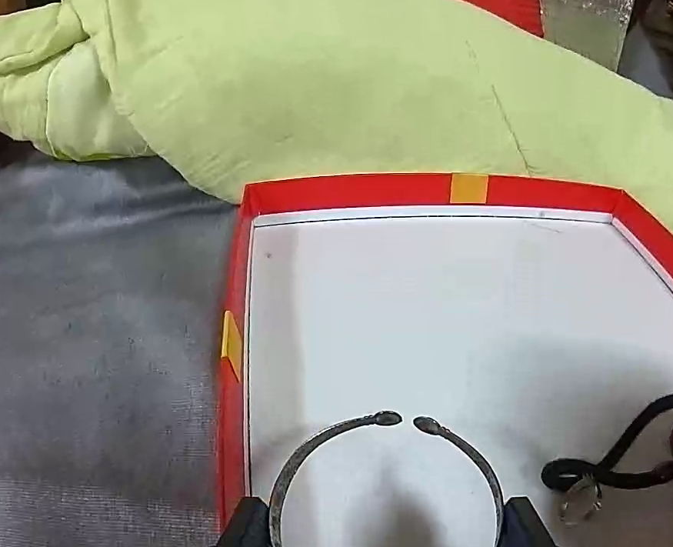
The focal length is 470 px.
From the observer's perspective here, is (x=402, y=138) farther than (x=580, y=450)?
Yes

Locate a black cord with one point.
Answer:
[635, 451]

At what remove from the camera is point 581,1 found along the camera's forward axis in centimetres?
71.2

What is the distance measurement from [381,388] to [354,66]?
20.1 cm

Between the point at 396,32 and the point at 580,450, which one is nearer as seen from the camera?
the point at 580,450

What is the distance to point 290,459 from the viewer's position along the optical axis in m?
0.160

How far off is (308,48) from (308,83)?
0.024 m

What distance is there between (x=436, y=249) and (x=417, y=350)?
0.081 m

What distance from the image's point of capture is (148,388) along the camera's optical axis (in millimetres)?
192

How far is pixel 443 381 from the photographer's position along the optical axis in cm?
18.9

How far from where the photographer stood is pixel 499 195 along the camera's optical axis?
0.974 feet

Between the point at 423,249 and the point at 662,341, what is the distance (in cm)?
14.4

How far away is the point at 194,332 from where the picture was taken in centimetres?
22.1

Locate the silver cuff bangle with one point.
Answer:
(351, 435)

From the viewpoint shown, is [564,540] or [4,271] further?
[4,271]

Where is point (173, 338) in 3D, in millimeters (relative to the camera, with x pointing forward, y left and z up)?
(218, 79, -28)

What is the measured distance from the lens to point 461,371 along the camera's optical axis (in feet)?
0.634

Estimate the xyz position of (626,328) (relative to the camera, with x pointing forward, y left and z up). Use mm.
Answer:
(215, -153, -22)

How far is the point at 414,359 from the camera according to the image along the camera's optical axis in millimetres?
199
